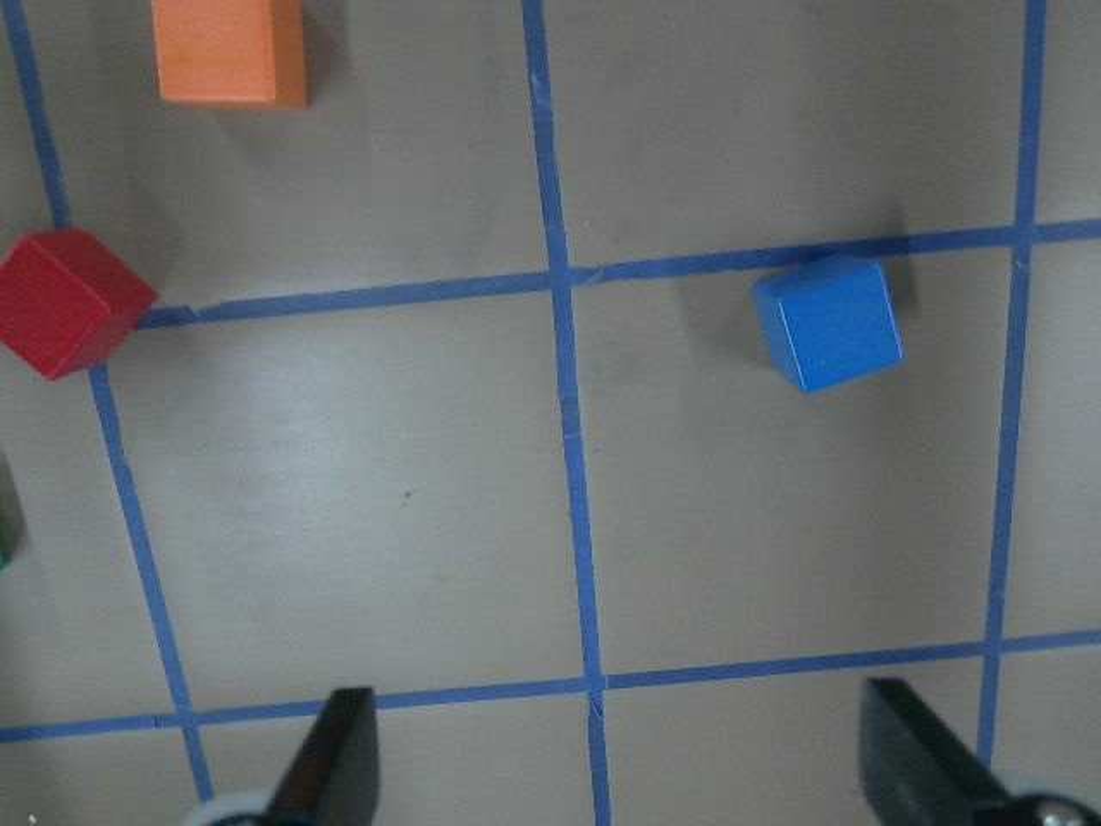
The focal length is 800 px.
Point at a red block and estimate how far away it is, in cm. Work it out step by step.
Location: (71, 300)
Edge pixels: (17, 354), (106, 248)
Size in pixels = √((106 − 17)² + (354 − 248)²) = 138 px
Real size ≈ 6.6 cm
Distance = focal length × real size ÷ size in pixels = 800 × 6.6 ÷ 138 = 38.3 cm
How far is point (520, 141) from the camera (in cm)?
39.1
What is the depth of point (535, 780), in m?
0.497
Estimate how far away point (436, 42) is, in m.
0.378
